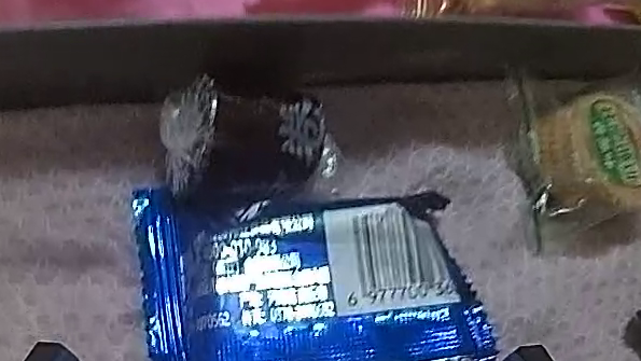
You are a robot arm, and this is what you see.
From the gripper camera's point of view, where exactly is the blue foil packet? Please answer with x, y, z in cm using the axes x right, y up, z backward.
(0.3, -3.0, -12.4)
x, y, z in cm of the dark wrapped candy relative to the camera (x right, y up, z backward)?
(-1.0, 0.9, -13.7)
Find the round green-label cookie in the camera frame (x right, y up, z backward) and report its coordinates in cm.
(8.1, 0.7, -16.1)
